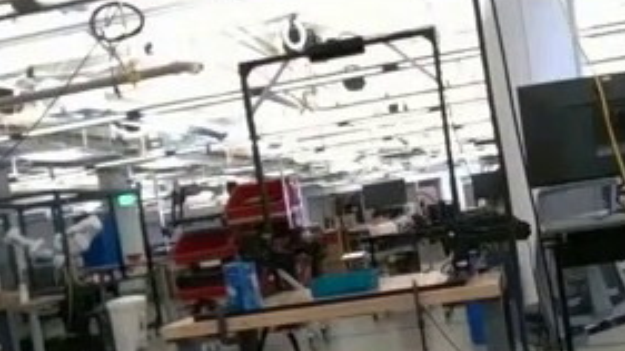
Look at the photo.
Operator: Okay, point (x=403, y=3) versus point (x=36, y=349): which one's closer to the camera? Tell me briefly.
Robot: Point (x=403, y=3), it seems.
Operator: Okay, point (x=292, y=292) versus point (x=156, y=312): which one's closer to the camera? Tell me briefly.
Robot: Point (x=292, y=292), it seems.
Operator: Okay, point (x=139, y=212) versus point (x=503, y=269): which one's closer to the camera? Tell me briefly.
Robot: Point (x=503, y=269), it seems.
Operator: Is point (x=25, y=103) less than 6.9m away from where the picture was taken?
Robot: Yes.
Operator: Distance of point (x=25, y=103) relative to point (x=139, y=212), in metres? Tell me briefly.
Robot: About 1.01m apart.
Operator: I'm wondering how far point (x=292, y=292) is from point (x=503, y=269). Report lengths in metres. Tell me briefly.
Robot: 0.81m
